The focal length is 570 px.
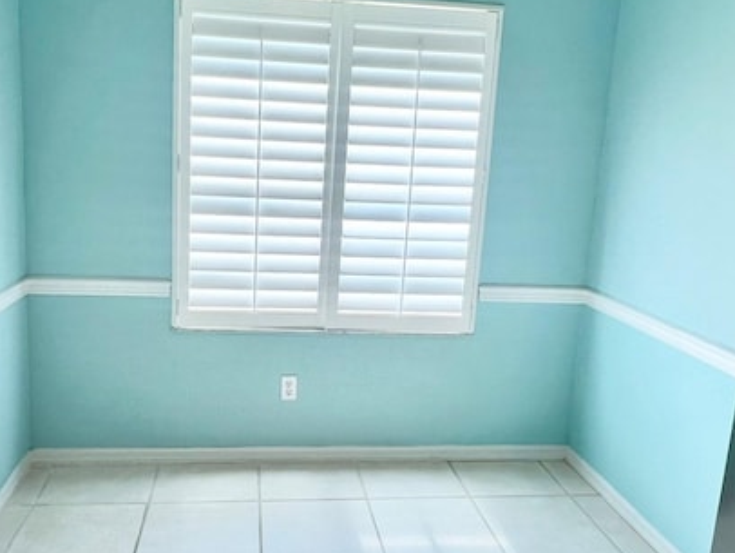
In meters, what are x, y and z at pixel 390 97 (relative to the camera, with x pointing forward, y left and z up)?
(2.36, -0.09, 0.75)

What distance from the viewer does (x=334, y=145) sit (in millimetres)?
2359

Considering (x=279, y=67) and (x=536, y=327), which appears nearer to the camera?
(x=279, y=67)

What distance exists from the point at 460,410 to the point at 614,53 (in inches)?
67.8

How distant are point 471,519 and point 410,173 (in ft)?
4.62

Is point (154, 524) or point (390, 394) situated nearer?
point (154, 524)

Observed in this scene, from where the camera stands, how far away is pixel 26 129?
216 cm

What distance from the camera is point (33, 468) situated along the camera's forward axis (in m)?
2.43

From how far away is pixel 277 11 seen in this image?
222 centimetres

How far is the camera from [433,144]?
7.96 ft

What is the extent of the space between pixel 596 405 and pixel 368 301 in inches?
44.0

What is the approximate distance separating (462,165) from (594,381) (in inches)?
44.9

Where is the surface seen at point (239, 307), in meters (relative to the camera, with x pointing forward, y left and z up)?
(2.44, 0.55, -0.13)

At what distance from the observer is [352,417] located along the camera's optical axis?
8.81 feet

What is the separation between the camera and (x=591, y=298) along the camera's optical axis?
2.71m

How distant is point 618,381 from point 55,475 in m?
2.42

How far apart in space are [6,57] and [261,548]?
2.02 meters

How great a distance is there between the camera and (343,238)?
8.06ft

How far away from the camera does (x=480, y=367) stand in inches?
108

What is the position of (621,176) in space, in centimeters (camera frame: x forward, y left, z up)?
(251, -106, 43)
